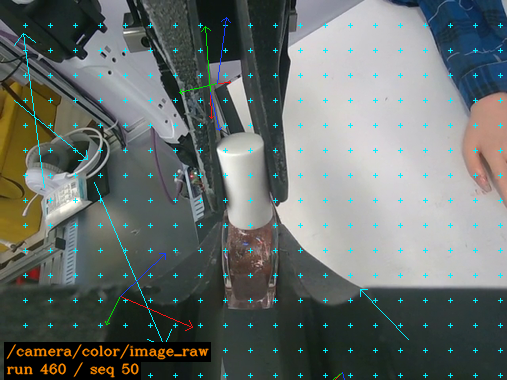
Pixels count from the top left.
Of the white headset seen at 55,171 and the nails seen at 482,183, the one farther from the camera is the white headset.
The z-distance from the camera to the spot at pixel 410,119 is 20.8 inches.
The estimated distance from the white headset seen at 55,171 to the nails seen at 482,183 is 36.2 inches.
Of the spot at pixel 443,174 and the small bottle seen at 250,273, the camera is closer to the small bottle seen at 250,273.
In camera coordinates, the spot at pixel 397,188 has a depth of 19.1 inches.
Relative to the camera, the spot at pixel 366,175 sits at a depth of 20.3 inches.
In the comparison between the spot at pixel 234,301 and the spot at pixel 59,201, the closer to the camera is the spot at pixel 234,301.
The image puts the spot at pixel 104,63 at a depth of 16.2 inches.
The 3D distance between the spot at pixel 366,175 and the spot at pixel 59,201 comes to 29.0 inches.
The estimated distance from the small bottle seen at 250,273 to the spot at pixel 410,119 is 20.5 inches.
